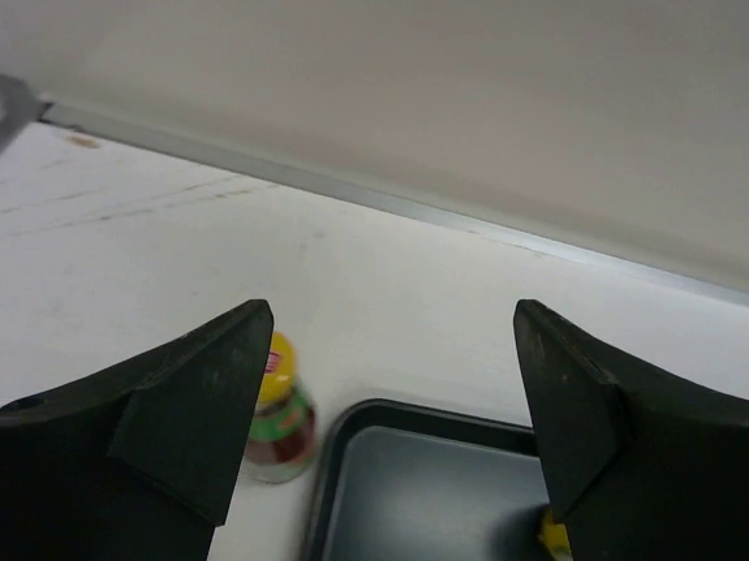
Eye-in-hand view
lateral correction for the yellow cap near (279, 372)	Left
the black tray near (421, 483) lateral position vs fingertips	1.5 centimetres to the right
lateral correction for the amber yellow-labelled bottle near (279, 451)	6.4 centimetres to the left
